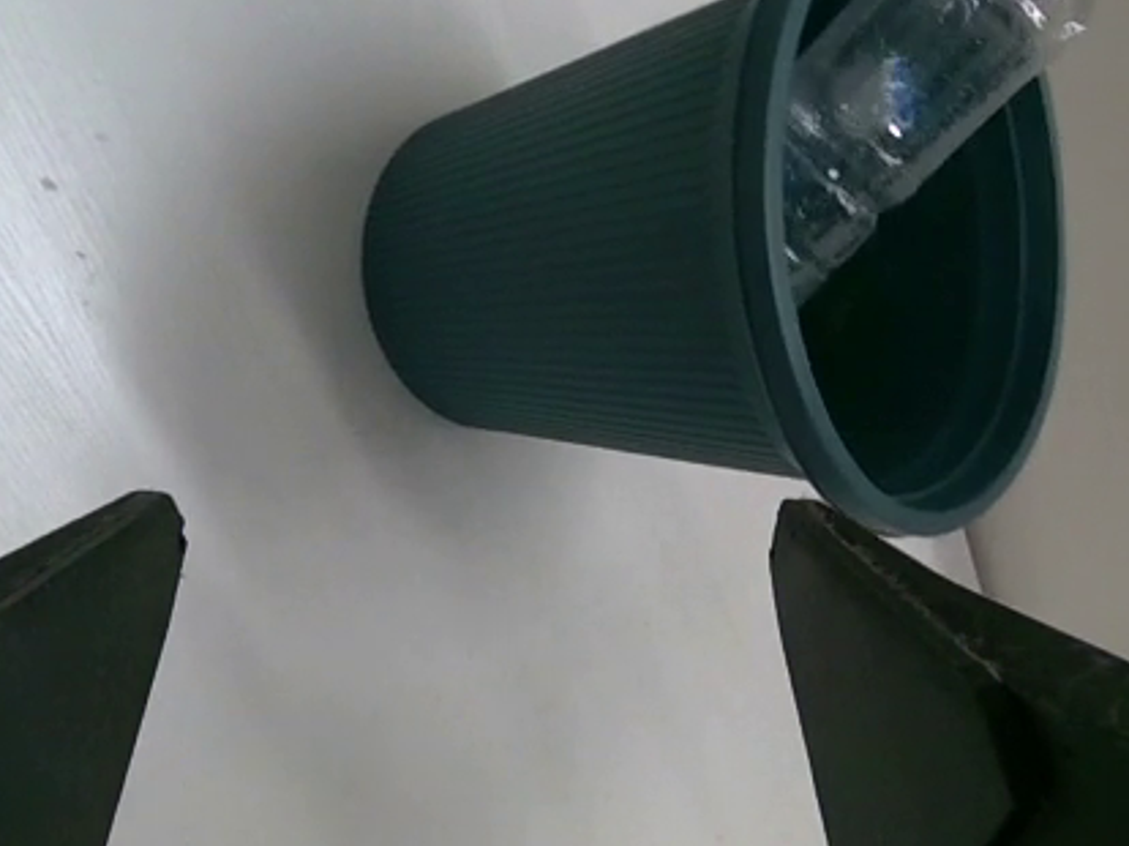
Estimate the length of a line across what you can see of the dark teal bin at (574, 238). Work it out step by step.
Real span ~ 19.7 cm
Edges: (619, 45), (884, 528)
Apparent span = sqrt((884 - 619)**2 + (528 - 45)**2) = 551 px
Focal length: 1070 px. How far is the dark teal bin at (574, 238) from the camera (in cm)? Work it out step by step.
Distance = focal length * real span / apparent span = 1070 * 19.7 / 551 = 38.3 cm
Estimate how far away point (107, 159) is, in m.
0.424
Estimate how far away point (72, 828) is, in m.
0.113
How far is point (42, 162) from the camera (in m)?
0.406
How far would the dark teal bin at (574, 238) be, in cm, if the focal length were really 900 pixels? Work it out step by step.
Distance = focal length * real span / apparent span = 900 * 19.7 / 551 = 32.2 cm
